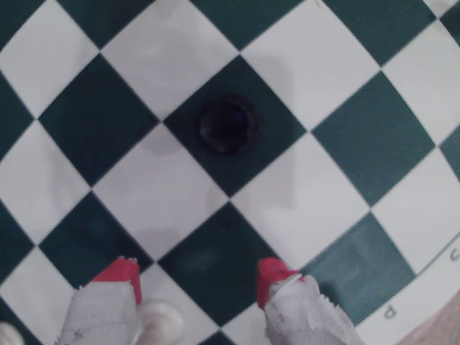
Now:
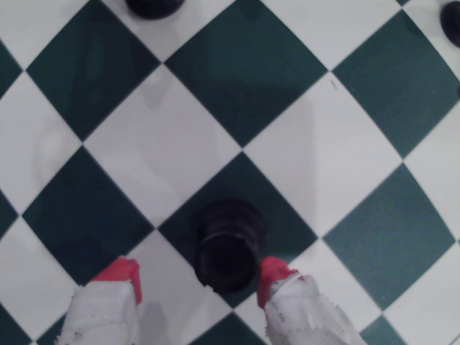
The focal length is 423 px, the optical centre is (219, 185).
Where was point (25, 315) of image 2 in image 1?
[31, 219]
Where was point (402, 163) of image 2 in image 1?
[380, 71]
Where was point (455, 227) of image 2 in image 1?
[434, 132]
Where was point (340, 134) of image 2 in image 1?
[324, 43]
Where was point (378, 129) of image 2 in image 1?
[358, 41]
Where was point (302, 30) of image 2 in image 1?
out of view
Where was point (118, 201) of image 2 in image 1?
[128, 99]
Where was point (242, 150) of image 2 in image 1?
[239, 53]
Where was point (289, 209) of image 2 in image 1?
[281, 105]
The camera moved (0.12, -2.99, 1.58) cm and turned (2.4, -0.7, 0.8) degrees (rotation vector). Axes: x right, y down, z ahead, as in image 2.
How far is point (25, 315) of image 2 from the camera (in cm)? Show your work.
In image 1: (31, 219)
Lens distortion: too large to triangulate
Depth ≈ 14.2 cm
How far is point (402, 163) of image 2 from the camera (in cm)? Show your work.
In image 1: (380, 71)
Lens distortion: too large to triangulate
Depth ≈ 12.4 cm
